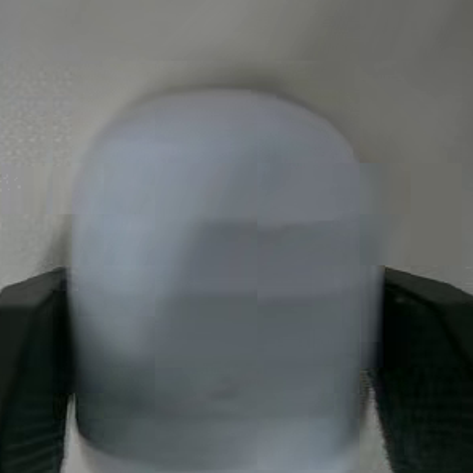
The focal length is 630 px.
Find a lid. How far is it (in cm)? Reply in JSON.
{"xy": [219, 224], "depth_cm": 7.8}
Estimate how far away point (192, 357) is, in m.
0.08
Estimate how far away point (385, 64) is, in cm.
9.4
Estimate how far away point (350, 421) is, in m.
0.09
